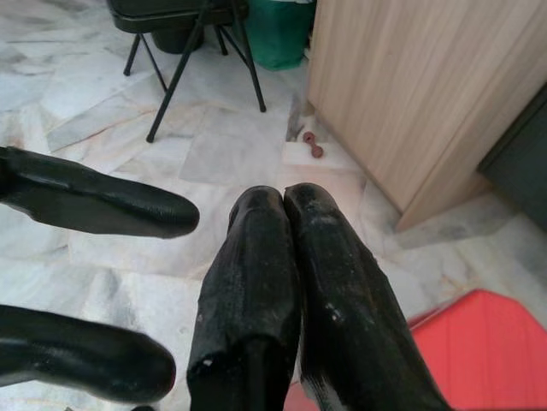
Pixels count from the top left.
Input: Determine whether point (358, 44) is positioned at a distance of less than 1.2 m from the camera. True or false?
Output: true
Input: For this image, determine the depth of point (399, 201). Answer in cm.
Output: That's 97.9 cm.
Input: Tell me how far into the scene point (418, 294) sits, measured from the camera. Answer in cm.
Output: The camera is 93.3 cm from point (418, 294).
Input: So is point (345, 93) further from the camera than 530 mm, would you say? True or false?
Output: true
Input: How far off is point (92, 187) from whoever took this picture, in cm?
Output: 13.2 cm from the camera.
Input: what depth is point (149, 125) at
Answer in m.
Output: About 1.297 m.
